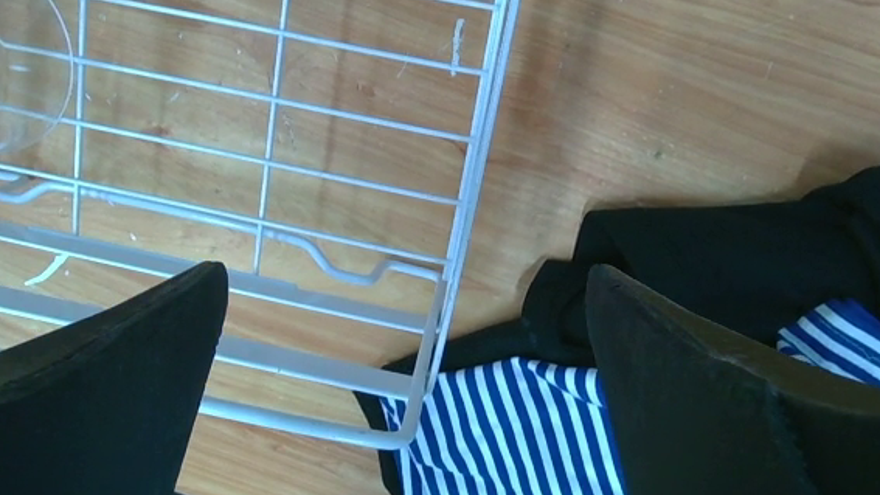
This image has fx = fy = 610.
> What is the current distance between the fingertips and the dish rack at x=22, y=182 in inches? Reply in plain English.
Around 10.4 inches, I'd say.
